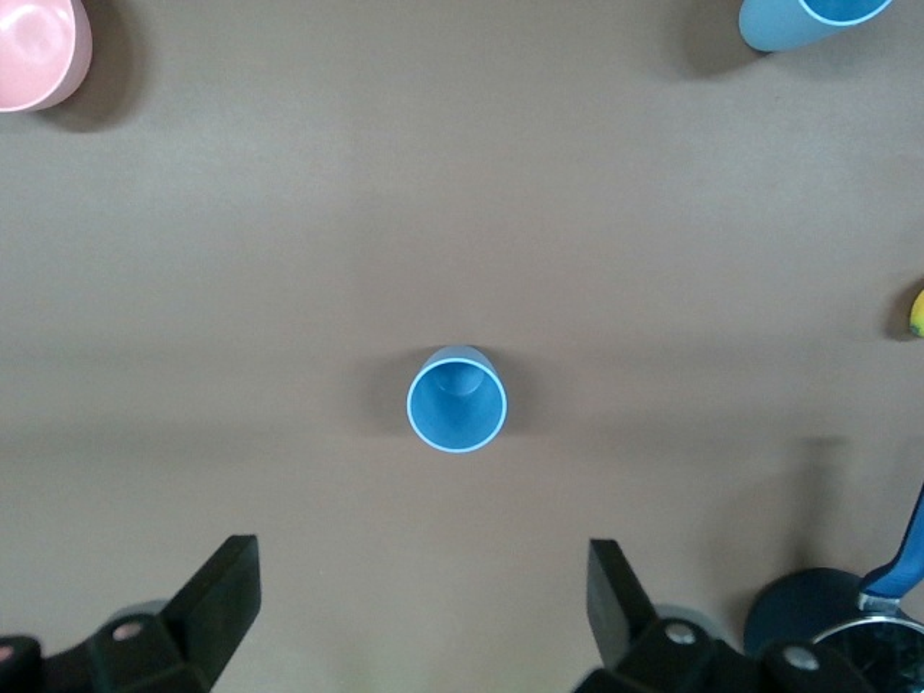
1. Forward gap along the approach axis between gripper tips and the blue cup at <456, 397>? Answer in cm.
37.4 cm
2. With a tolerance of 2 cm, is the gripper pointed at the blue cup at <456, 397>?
no
